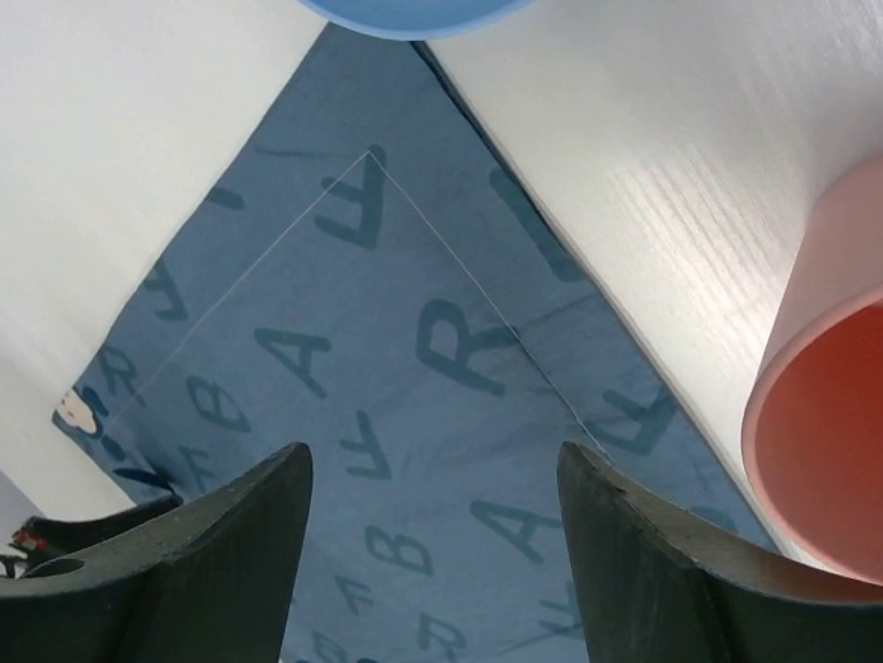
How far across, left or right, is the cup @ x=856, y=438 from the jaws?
Roughly 11.7 cm to the right for the cup @ x=856, y=438.
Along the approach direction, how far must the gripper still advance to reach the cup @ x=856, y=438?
0.8 cm along the approach axis.
